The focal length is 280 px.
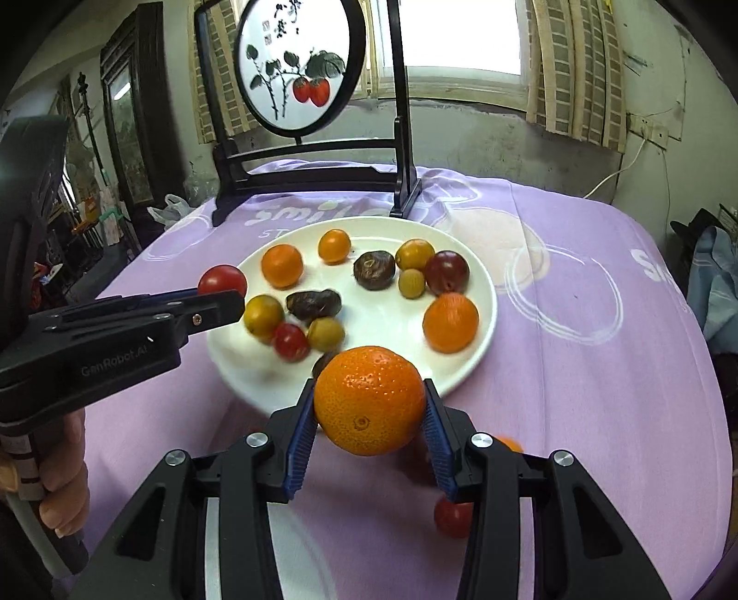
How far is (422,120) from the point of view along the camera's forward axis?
31.71 inches

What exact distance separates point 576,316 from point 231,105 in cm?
127.4

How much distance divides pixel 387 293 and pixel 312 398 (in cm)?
18.1

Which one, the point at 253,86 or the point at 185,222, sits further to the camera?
the point at 185,222

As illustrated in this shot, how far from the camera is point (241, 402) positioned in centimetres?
20.5

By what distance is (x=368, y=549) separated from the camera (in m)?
0.13

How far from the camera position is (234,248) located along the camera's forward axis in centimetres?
36.8

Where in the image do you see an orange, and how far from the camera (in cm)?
(369,399), 9.1 cm

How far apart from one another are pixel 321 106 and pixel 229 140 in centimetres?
23.9

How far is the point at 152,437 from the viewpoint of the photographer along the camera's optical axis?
0.18m

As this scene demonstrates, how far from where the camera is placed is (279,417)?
0.290 feet

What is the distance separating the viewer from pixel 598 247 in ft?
0.94

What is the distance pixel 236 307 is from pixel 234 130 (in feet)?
3.81

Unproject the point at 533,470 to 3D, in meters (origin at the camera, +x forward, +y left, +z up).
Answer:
(0.065, -0.049, -0.046)

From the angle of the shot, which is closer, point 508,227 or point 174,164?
point 508,227

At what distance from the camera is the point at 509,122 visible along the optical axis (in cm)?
69.8

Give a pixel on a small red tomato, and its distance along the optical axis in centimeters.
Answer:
(291, 342), 21.1 centimeters

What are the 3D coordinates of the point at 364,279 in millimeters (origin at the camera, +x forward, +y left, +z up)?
(270, 6, 34)

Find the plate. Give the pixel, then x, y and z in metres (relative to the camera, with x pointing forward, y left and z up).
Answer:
(480,333), at (0.198, -0.080, -0.014)

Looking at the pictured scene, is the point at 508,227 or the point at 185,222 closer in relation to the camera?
the point at 508,227
